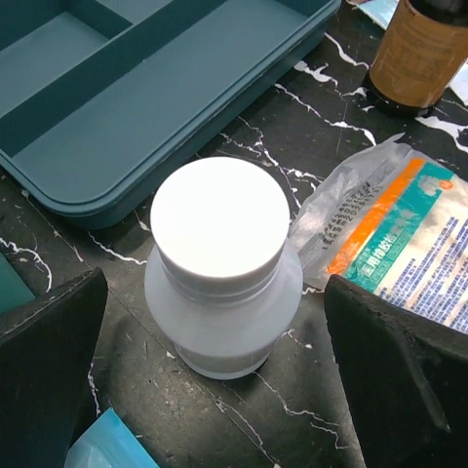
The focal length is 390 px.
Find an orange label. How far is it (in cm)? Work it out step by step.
Pixel: (422, 53)
Endpoints: (404, 104), (439, 22)
Size in pixels = √((439 − 404)² + (104 − 22)²) = 89 px
Real size ≈ 4.5 cm
Distance from the camera = focal length × real size / size in pixels = 390 × 4.5 / 89 = 19.7 cm
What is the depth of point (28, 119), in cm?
19.8
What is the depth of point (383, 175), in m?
0.181
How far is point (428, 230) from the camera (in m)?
0.164
